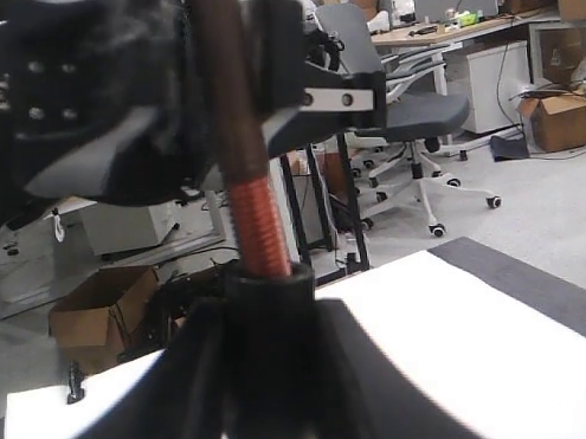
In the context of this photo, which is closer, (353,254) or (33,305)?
(353,254)

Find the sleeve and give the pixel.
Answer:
[270, 393]

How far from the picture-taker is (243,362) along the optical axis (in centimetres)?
10.6

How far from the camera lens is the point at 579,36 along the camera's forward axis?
11.177 ft

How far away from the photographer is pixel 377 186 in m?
3.387

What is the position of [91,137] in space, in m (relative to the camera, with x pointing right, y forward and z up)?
(-0.049, 0.138, 0.020)

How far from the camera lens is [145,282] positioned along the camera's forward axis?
2309 mm

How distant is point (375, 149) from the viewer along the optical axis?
11.670 ft

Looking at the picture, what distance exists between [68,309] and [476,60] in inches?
106.94

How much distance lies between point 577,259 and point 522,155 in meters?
1.338

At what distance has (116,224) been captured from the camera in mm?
3197

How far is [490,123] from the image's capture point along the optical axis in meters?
3.703

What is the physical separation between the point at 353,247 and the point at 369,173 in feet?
2.678

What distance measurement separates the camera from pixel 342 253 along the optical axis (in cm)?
271.7

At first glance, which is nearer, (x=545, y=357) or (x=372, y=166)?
(x=545, y=357)

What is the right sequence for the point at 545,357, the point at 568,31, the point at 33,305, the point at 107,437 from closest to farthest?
1. the point at 107,437
2. the point at 545,357
3. the point at 33,305
4. the point at 568,31

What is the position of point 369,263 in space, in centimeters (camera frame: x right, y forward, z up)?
(34.4, 263.2, -19.5)

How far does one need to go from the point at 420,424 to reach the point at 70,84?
109 millimetres
